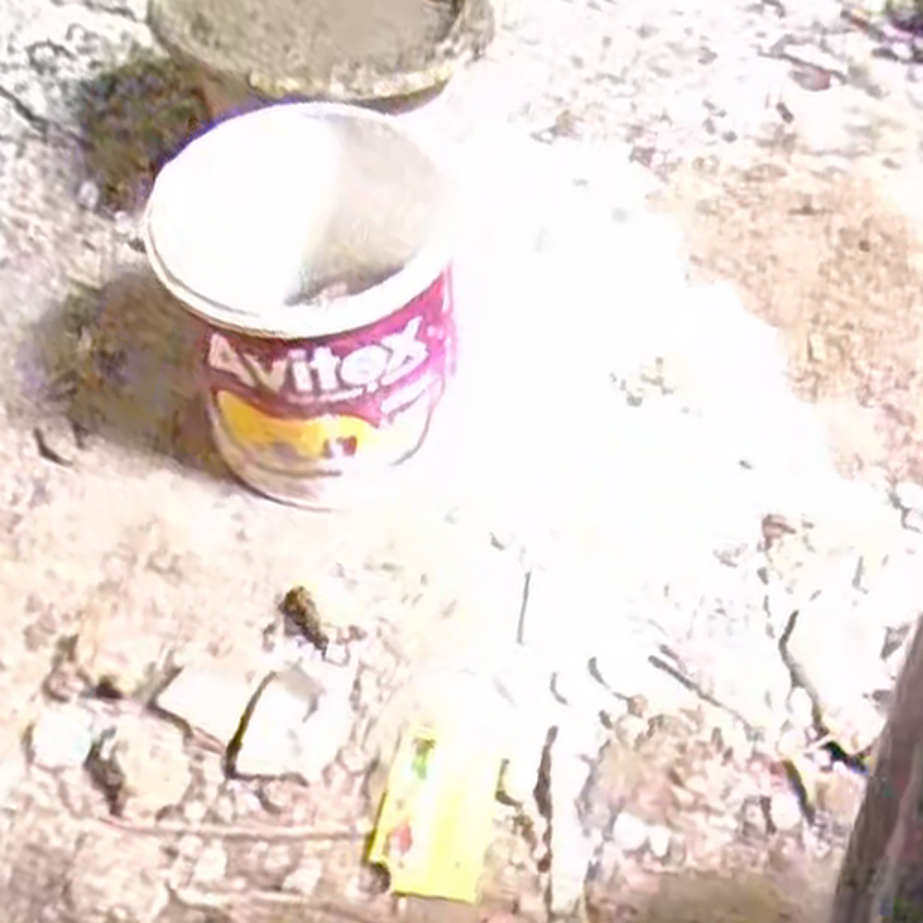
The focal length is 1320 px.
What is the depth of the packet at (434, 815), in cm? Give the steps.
Edge pixels: (455, 733), (418, 897)
True span ≈ 9.4 cm
Span in pixels = sqrt((455 - 418)^2 + (897 - 733)^2) = 168 px
Depth = focal length * true span / span in pixels = 1320 * 9.4 / 168 = 73.9 cm
